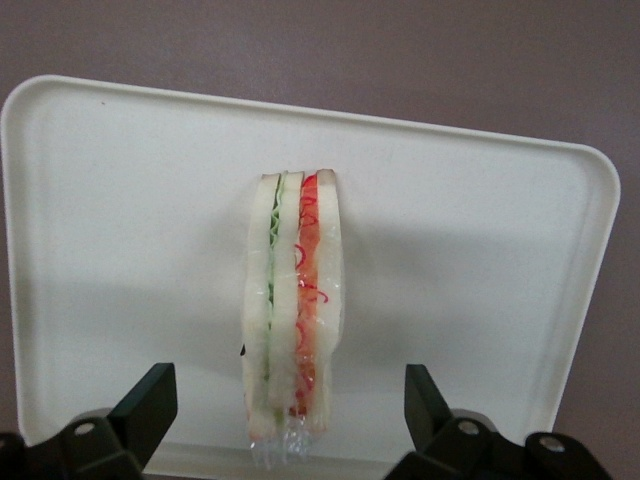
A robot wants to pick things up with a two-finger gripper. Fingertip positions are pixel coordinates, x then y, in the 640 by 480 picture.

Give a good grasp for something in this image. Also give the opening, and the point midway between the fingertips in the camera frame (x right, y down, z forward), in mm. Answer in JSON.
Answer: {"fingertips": [[208, 350], [375, 336]], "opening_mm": 84, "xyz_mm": [-16, 49, 193]}

